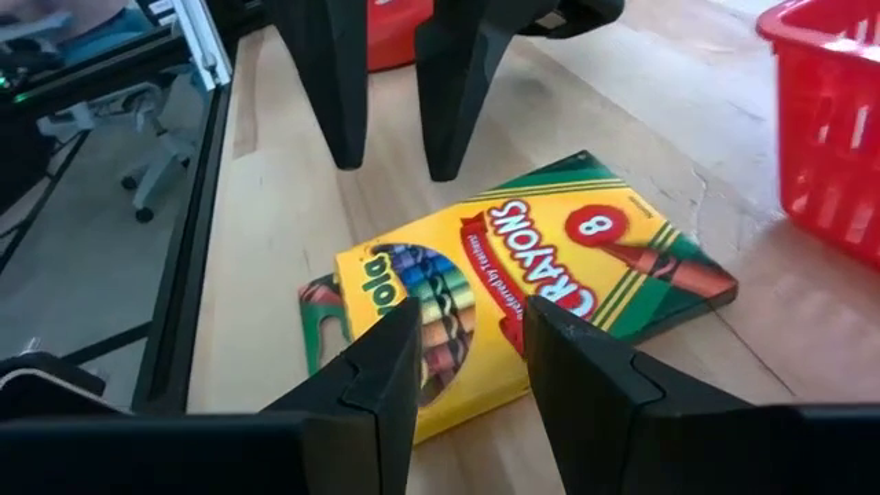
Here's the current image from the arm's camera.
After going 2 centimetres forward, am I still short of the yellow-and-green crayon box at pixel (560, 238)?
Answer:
yep
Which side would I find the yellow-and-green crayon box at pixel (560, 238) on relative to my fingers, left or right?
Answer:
right
